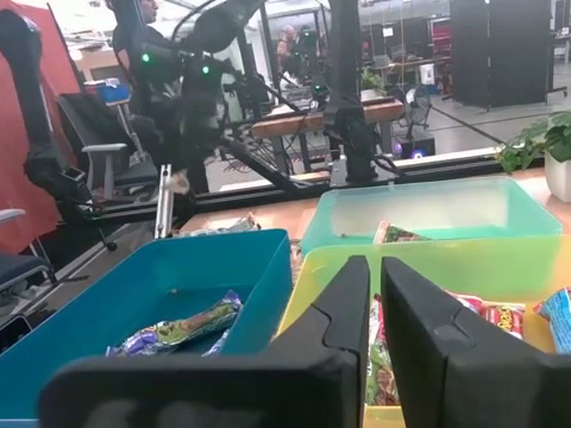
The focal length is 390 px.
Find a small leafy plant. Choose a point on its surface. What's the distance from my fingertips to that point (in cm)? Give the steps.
Where the fingertips would meet: at (381, 280), depth ≈ 10.9 cm
Small leafy plant: at (564, 134), depth ≈ 52.1 cm
Forward = object depth − fingertip depth = 52.1 − 10.9 = 41.2 cm
Right of the fingertips ≈ 28.9 cm
Down from the fingertips ≈ -12.7 cm
Distance = √(forward² + right² + down²) = √(41.2² + 28.9² + (-12.7)²) = 51.9 cm
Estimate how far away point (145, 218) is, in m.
0.788
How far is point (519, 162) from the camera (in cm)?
57.7
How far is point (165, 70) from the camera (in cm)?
58.3
